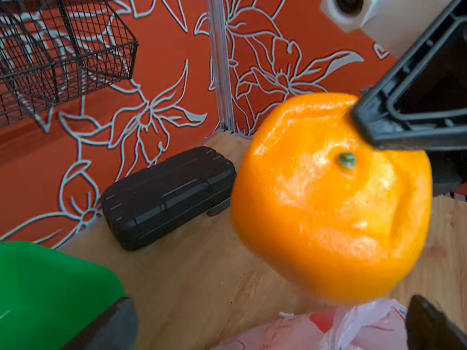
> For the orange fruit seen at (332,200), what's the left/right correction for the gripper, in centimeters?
right: 2.1 centimeters
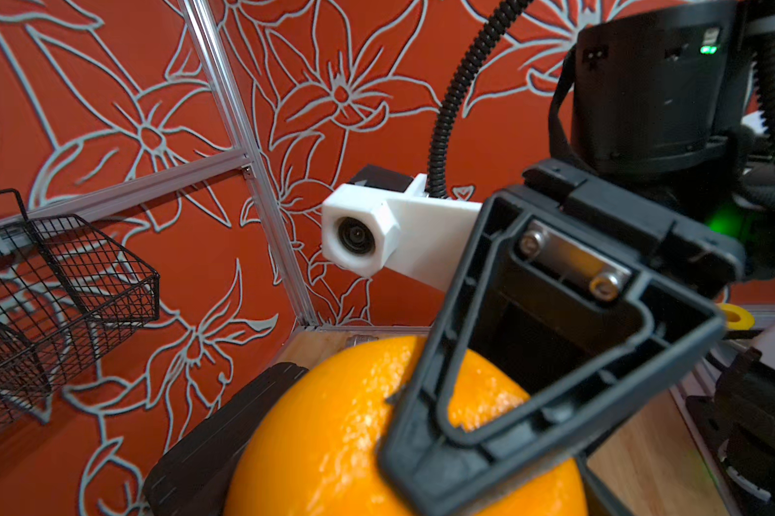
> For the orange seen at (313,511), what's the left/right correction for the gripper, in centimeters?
left: 1.5 centimeters
